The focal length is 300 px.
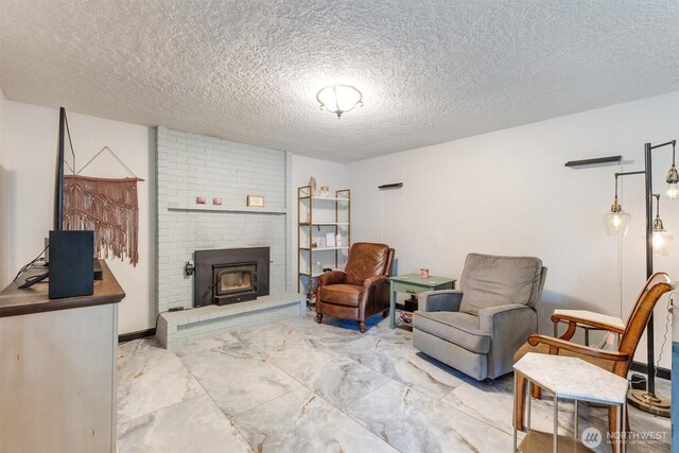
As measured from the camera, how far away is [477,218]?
3.63 metres

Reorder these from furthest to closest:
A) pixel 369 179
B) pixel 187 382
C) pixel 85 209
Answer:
pixel 369 179 → pixel 85 209 → pixel 187 382

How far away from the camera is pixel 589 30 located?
5.46 feet

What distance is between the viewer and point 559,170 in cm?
301

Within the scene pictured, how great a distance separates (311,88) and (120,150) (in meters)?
2.34

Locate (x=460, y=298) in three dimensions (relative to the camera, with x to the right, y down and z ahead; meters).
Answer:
(1.30, 0.77, 3.18)

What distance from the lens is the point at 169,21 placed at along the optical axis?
63.3 inches

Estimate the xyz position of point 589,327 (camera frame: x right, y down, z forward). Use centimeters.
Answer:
(188, 76, 223)

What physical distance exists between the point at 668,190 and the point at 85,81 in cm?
434

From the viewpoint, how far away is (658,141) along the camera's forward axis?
8.21ft

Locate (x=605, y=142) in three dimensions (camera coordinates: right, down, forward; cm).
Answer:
(245, -77, 274)

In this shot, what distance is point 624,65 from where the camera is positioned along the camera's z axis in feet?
6.62

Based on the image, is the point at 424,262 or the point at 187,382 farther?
the point at 424,262

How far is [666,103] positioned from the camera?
244 centimetres

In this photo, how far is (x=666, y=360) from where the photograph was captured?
247cm

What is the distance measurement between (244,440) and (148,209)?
2.75 meters

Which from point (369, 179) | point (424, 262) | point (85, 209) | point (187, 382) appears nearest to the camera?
point (187, 382)

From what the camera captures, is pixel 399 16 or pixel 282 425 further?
pixel 282 425

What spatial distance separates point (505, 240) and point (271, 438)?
3035 millimetres

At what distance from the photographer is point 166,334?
3.06 m

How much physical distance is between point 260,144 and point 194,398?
3.08 meters

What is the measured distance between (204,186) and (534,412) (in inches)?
154

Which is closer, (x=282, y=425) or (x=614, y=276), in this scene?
(x=282, y=425)
